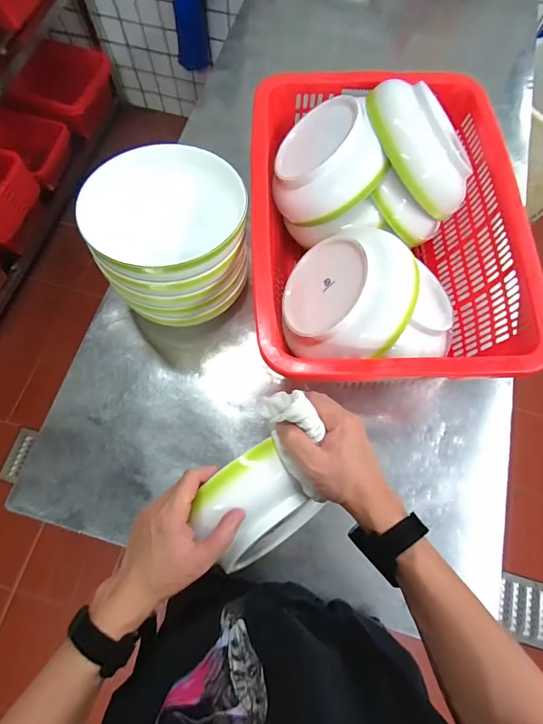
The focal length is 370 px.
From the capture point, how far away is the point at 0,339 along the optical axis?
4.760 feet

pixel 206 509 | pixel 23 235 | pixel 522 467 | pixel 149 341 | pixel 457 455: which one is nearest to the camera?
pixel 206 509

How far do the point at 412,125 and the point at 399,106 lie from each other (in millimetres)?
35

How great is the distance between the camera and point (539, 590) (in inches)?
50.92

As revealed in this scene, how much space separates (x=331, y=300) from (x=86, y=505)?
0.505 metres

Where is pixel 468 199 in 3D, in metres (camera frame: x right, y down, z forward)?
(0.361, -0.299, 0.676)

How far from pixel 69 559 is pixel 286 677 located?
51.29 inches

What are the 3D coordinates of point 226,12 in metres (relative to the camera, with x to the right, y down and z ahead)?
(-0.180, -1.391, 1.465)

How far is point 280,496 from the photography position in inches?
16.32

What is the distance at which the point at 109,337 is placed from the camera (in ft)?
2.285

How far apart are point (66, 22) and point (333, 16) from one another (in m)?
1.180

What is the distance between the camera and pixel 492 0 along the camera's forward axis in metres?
1.199

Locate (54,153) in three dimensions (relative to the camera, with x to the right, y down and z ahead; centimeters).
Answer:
(-92.8, -89.1, 157.1)

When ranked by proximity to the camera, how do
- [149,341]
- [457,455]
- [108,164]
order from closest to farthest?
[108,164] → [457,455] → [149,341]

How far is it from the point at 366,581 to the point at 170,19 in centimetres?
214.2

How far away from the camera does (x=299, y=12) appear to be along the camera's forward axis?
122.2cm

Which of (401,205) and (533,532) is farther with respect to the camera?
(533,532)

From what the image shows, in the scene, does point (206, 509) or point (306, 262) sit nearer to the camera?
point (206, 509)

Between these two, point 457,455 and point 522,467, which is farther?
point 522,467

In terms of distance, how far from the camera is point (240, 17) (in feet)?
4.264

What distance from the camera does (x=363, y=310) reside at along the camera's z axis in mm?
523

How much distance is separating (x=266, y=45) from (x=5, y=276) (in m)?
1.242

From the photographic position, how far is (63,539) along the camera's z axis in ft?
4.234
